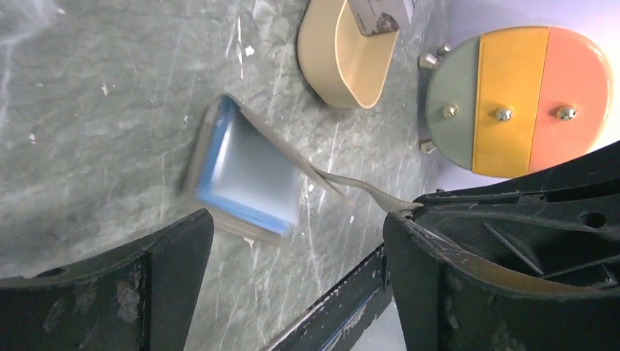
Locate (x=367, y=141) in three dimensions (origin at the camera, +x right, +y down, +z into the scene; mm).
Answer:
(75, -46, 408)

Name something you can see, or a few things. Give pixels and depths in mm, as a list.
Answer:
- pale block (376, 14): 323 mm

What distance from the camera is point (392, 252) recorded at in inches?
5.13

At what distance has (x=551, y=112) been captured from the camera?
0.445m

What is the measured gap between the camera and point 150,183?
183 mm

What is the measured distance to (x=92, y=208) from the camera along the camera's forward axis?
6.28 inches

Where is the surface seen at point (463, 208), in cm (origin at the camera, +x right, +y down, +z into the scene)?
(8.2, 1.7, 16.7)

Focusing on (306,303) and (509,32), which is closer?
(306,303)

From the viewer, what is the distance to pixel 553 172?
16.9cm

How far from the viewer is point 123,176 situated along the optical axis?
0.558ft

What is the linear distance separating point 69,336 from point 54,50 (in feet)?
0.443

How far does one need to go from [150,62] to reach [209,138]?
0.057 m

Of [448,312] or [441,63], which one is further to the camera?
[441,63]

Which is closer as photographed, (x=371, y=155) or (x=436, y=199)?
(x=436, y=199)

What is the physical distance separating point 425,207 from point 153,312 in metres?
0.139

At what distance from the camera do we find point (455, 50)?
0.474m

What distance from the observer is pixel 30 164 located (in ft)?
0.451

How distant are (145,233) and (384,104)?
348 millimetres
